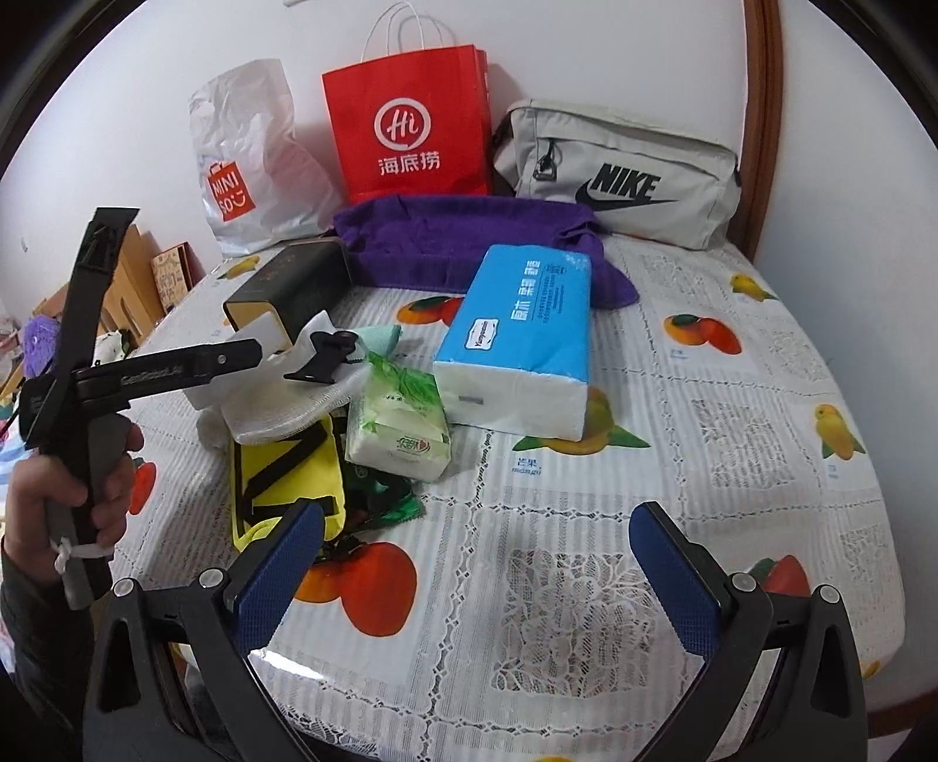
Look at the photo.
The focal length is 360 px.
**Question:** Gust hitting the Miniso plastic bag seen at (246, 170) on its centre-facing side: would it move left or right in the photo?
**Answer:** left

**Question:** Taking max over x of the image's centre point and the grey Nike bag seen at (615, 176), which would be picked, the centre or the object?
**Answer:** the object

